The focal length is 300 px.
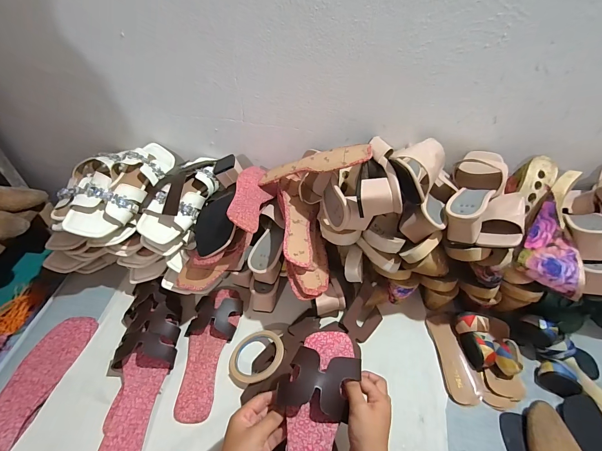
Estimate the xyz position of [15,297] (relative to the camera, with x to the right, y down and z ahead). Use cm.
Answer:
(-69.6, 17.6, 74.1)

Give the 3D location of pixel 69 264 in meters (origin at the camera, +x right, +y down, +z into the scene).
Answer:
(-0.478, 0.080, 0.628)

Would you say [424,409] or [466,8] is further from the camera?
[424,409]

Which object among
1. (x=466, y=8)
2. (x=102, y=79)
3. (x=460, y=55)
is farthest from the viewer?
(x=102, y=79)

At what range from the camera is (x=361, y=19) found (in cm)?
49.9

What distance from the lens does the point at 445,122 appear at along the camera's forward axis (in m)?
0.616

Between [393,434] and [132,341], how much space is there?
47.1 centimetres

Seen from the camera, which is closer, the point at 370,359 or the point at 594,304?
the point at 370,359

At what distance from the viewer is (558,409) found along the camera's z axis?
548mm

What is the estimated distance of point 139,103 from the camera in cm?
63.1

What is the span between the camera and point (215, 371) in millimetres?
546

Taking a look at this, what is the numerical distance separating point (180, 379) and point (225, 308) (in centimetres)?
14.2

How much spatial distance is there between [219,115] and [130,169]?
21.4 cm

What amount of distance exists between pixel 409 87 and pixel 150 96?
513mm

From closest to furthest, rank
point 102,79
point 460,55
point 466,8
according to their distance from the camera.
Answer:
point 466,8
point 460,55
point 102,79

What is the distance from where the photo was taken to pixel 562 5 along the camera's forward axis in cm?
46.5

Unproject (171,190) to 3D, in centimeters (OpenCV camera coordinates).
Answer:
(-24.4, -6.6, 57.2)

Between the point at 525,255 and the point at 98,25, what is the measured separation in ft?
2.836

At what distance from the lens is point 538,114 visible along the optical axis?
1.922ft

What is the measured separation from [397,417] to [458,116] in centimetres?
56.9

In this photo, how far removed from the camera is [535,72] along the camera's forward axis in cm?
53.5

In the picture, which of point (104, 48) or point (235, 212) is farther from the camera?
point (104, 48)

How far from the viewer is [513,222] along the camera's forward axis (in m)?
0.515
